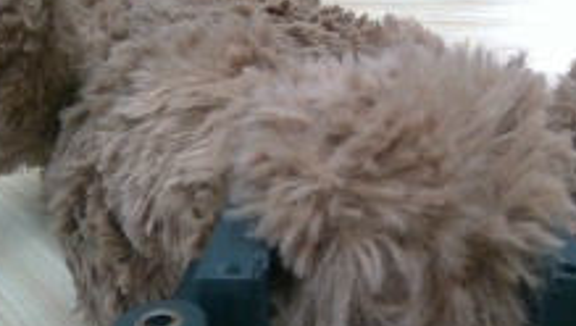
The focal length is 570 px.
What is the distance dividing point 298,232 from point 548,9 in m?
0.38

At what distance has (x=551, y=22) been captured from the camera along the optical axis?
14.61 inches

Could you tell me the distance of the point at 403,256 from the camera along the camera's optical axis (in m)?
0.07

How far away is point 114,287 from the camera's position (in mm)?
132

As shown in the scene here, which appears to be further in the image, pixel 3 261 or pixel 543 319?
pixel 3 261

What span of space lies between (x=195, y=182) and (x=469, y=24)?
0.35 meters

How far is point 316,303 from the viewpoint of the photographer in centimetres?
7.8

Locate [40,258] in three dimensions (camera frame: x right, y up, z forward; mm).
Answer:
(-136, -53, 323)

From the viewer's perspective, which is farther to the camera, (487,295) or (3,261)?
(3,261)

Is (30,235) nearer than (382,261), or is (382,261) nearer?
(382,261)

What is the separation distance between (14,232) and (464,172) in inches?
13.49

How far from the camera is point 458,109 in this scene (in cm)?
8.5

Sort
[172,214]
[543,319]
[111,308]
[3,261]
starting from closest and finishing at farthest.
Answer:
[543,319]
[172,214]
[111,308]
[3,261]

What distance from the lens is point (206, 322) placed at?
0.07 metres

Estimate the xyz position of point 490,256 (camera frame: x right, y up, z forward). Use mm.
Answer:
(28, -13, 75)

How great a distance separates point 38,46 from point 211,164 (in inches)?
3.78

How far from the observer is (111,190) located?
12.5 centimetres

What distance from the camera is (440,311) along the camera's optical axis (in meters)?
0.07

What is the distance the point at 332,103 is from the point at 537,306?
0.137ft

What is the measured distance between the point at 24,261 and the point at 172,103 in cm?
24.0

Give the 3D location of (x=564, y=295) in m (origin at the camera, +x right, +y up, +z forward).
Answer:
(0.036, -0.017, 0.071)

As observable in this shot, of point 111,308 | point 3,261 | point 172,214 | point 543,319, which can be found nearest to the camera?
point 543,319

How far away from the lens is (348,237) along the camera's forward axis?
0.254 feet
